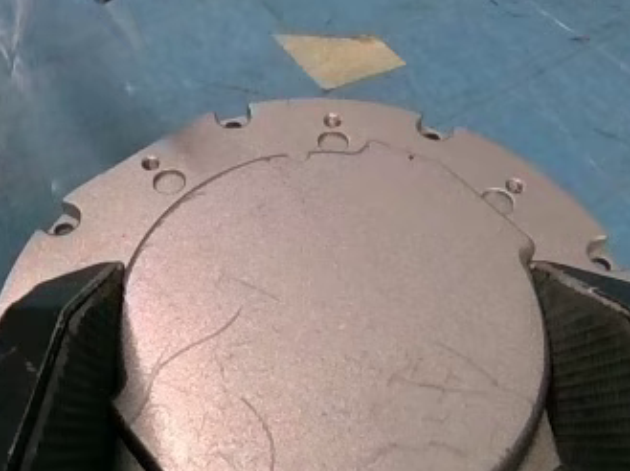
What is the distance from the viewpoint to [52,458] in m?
0.07

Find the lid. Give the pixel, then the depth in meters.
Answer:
[330, 378], 0.091 meters

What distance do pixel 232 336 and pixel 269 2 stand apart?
0.15m

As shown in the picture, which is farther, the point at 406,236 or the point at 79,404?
the point at 406,236

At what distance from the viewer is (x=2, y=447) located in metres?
0.06

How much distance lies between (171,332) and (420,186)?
1.63 inches

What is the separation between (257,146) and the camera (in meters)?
0.12

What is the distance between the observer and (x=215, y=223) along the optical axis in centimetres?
10.5

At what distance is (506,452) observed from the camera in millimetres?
87

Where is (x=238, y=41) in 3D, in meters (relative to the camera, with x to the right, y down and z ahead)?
(-0.021, -0.054, 0.209)

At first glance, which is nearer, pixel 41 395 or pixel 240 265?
pixel 41 395

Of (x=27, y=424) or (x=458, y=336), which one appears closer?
(x=27, y=424)

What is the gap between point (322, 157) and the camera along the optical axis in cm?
11.3

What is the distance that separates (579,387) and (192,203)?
0.06m

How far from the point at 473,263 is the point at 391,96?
9.9 centimetres

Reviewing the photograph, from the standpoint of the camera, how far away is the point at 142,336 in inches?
3.71

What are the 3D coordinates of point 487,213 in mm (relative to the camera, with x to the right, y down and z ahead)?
(24, -3, 108)

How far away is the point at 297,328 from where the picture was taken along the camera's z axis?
0.10m
